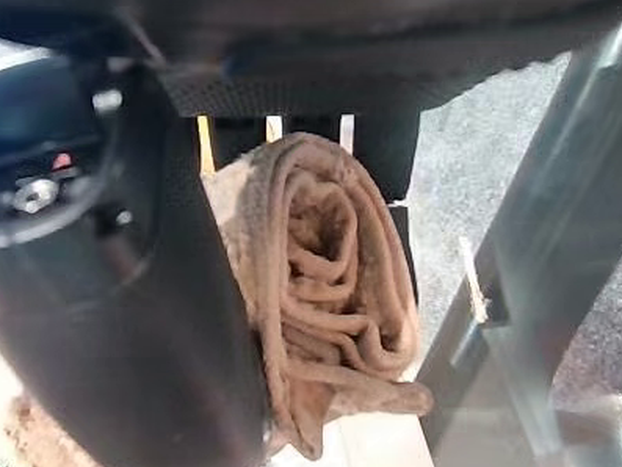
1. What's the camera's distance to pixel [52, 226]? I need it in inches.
1.8 inches
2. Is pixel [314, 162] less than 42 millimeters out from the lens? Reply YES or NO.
NO
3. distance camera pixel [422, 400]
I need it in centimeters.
10.8 centimeters
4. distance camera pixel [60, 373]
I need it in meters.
0.058 meters
